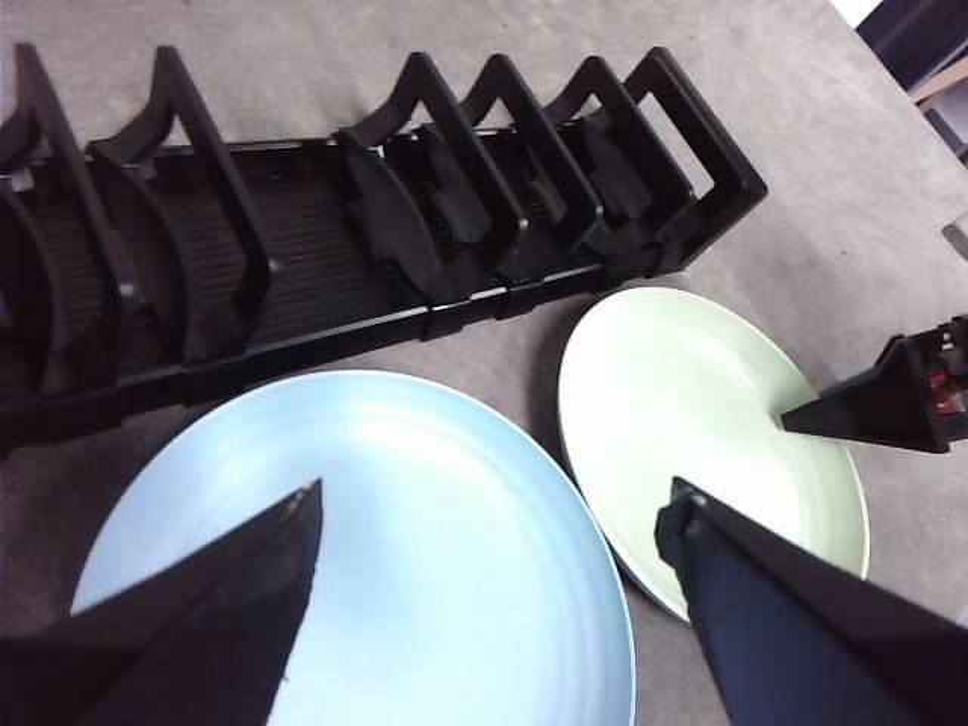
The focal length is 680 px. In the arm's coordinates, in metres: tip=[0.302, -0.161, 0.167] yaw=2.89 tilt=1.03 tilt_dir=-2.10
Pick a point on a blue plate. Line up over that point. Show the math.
Blue plate: at (469, 601)
Going straight down, the gripper lands at: (316, 668)
Error right in the picture ≈ 0.059 m
Error up in the picture ≈ 0.031 m
Picture right, in the arm's axes = (cos(yaw), sin(yaw)) = (cos(2.89), sin(2.89)) = (-0.969, 0.249)
Picture up, in the arm's axes = (-sin(yaw), cos(yaw)) = (-0.249, -0.969)
Move = error right × picture right + error up × picture up = 0.059 × (-0.969, 0.249) + 0.031 × (-0.249, -0.969) = (-0.065, -0.015) m
Goal = tip + move = (0.302, -0.161) + (-0.065, -0.015) = (0.237, -0.176) m
Length of the move = √((-0.065)² + (-0.015)²) = 0.067 m
Lined up to begin with (within 0.02 m)? 0.067 ≥ 0.02, so no
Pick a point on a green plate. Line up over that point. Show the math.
Green plate: at (673, 389)
Going straight down, the gripper lands at: (316, 668)
Error right in the picture ≈ 0.185 m
Error up in the picture ≈ 0.166 m
Picture right, in the arm's axes = (cos(yaw), sin(yaw)) = (cos(2.89), sin(2.89)) = (-0.969, 0.249)
Picture up, in the arm's axes = (-sin(yaw), cos(yaw)) = (-0.249, -0.969)
Move = error right × picture right + error up × picture up = 0.185 × (-0.969, 0.249) + 0.166 × (-0.249, -0.969) = (-0.221, -0.115) m
Goal = tip + move = (0.302, -0.161) + (-0.221, -0.115) = (0.081, -0.276) m
Length of the move = √((-0.221)² + (-0.115)²) = 0.249 m
Lined up to begin with (within 0.02 m)? 0.249 ≥ 0.02, so no
